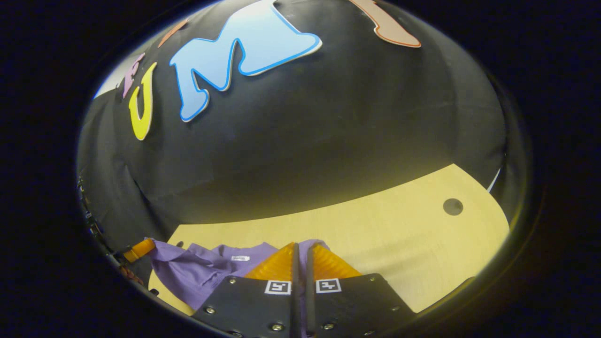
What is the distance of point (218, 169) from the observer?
33.2 cm

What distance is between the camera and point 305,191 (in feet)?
1.143

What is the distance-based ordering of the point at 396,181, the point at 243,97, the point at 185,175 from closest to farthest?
1. the point at 243,97
2. the point at 396,181
3. the point at 185,175

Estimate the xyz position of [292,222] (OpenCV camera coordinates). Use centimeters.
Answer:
(-2.1, 14.1, 36.6)

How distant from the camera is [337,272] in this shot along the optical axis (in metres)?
0.078

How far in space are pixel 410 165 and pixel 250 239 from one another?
45.5cm

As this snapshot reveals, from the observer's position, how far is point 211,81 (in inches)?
8.36

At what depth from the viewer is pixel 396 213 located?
0.265 meters

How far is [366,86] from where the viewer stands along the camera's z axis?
209 millimetres

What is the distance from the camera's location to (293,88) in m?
0.221

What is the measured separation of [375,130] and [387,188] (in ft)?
0.566

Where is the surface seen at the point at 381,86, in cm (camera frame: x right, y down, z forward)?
(14.8, -18.1, 20.5)

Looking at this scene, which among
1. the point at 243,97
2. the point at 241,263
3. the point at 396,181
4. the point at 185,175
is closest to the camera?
the point at 243,97

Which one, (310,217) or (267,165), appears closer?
(267,165)

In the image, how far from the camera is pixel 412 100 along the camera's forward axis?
0.687 ft

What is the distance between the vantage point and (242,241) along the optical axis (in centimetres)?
34.8

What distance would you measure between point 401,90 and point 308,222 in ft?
1.278

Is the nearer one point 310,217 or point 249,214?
point 310,217

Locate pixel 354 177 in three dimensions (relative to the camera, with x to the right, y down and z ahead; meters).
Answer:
(0.118, 0.010, 0.320)

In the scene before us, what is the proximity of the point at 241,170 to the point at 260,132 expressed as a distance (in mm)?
115

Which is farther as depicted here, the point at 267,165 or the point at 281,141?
the point at 267,165

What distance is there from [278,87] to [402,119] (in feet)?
0.816

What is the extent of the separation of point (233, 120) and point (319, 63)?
0.202 meters
